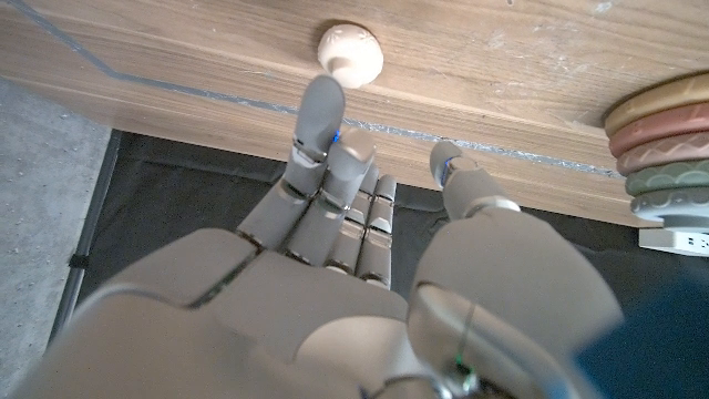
Where in the image do you see a small cream knob, and how far from the camera (in m)? (351,50), 0.179 m
